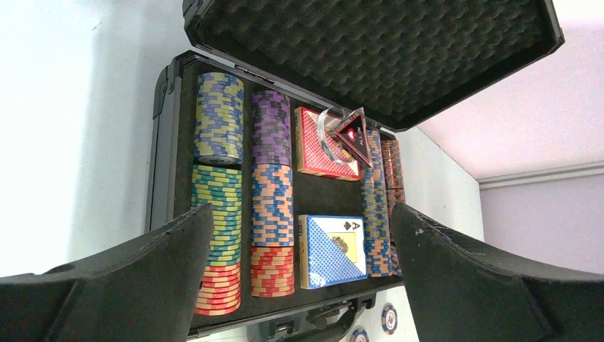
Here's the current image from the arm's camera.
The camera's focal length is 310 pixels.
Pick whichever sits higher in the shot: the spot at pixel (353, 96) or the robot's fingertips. the spot at pixel (353, 96)
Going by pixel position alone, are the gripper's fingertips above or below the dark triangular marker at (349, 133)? below
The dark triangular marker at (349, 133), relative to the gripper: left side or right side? right
